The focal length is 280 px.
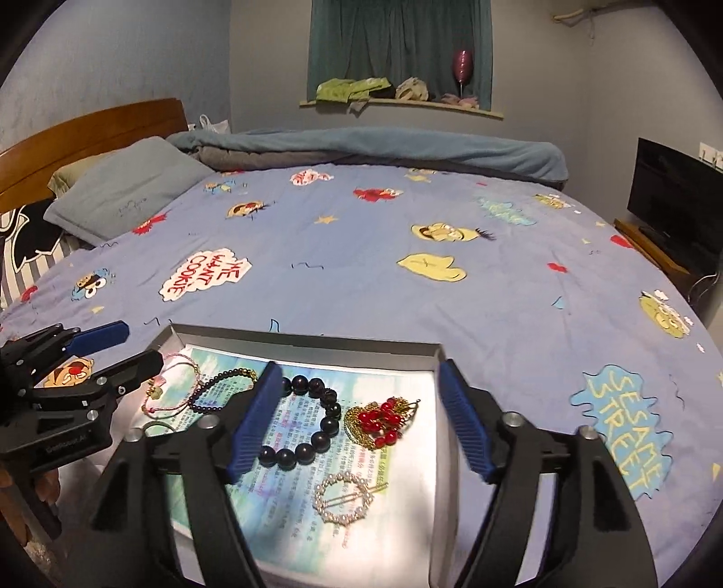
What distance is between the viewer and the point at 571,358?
0.754 feet

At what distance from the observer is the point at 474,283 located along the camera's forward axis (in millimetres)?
353

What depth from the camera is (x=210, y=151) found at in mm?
1025

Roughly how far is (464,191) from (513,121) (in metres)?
1.688

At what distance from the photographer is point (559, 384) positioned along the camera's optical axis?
207 mm

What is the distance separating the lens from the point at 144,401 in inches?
8.21

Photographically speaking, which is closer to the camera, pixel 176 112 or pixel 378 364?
pixel 378 364

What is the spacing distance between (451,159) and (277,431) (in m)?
1.067

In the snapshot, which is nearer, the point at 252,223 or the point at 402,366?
the point at 402,366

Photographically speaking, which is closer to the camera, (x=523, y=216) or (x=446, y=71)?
(x=523, y=216)

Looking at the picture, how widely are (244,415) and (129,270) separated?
21.66 inches

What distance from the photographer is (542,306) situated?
306 millimetres

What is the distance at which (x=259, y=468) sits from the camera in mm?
168

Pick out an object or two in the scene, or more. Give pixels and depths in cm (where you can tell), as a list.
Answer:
- grey pillow (126,189)
- rolled duvet (384,149): 98.7 cm
- pearl ring clip (343,497)
- big black bead bracelet (312,423)

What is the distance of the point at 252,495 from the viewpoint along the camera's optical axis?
5.90 inches

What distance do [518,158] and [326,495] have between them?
1.187m

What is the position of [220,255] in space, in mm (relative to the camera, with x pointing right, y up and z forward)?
(-243, 72, 447)

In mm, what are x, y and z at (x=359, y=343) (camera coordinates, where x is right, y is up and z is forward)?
(1, -39, 234)
